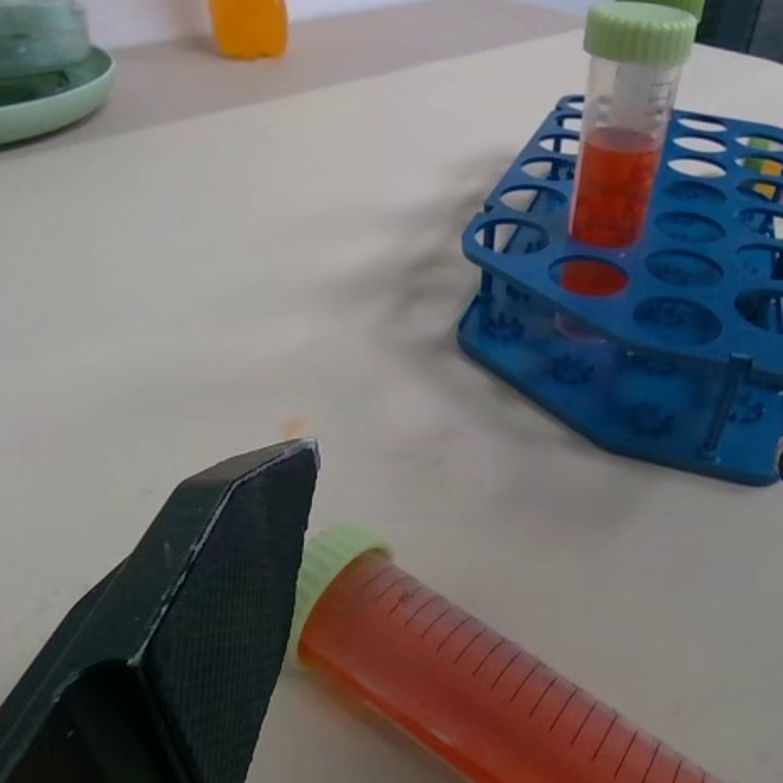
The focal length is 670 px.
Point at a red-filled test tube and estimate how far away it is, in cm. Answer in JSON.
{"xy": [476, 697], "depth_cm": 13.9}
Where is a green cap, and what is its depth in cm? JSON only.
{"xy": [626, 31], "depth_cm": 19.7}
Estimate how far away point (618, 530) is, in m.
0.199
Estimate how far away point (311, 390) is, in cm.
23.7
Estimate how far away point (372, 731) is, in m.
0.148
